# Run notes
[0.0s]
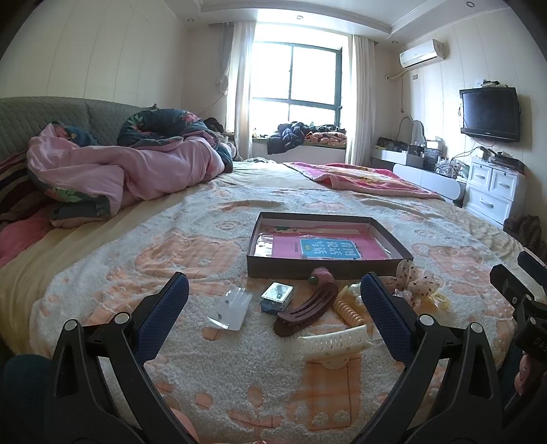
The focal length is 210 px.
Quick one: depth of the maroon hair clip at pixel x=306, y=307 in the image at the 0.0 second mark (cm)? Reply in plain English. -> The depth of the maroon hair clip at pixel x=306, y=307 in the image at the 0.0 second mark is 25.6cm.
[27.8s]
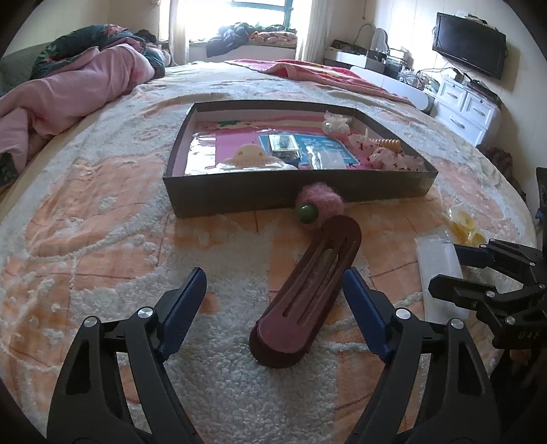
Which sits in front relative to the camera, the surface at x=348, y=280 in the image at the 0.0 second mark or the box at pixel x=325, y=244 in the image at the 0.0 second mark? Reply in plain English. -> From the camera's viewpoint, the closer of the surface at x=348, y=280 in the image at the 0.0 second mark and the box at pixel x=325, y=244 in the image at the 0.0 second mark is the surface at x=348, y=280 in the image at the 0.0 second mark.
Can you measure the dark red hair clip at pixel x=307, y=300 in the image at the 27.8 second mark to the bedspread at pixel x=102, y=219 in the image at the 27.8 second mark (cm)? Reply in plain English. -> The distance of the dark red hair clip at pixel x=307, y=300 in the image at the 27.8 second mark from the bedspread at pixel x=102, y=219 in the image at the 27.8 second mark is about 19.1cm.
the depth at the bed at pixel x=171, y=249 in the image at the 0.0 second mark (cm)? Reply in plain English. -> From the lens, the bed at pixel x=171, y=249 in the image at the 0.0 second mark is about 39.7cm away.
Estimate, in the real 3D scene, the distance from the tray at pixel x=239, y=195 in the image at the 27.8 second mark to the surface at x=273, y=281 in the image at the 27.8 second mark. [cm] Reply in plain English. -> The vector from the tray at pixel x=239, y=195 in the image at the 27.8 second mark to the surface at x=273, y=281 in the image at the 27.8 second mark has a length of 7.1cm.
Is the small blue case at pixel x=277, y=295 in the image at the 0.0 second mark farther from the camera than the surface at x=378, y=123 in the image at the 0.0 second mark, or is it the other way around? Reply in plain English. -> As for the small blue case at pixel x=277, y=295 in the image at the 0.0 second mark and the surface at x=378, y=123 in the image at the 0.0 second mark, the farther away is the surface at x=378, y=123 in the image at the 0.0 second mark.
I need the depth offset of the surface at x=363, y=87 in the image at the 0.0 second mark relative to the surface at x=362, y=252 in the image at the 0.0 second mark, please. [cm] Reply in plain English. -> Along the optical axis, the surface at x=363, y=87 in the image at the 0.0 second mark lies beyond the surface at x=362, y=252 in the image at the 0.0 second mark by 203.3cm.
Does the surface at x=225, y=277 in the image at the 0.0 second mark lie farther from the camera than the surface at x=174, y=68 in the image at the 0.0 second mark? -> No.
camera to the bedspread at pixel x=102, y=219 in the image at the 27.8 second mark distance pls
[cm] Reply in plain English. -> The distance between the camera and the bedspread at pixel x=102, y=219 in the image at the 27.8 second mark comes out to 15.2cm.
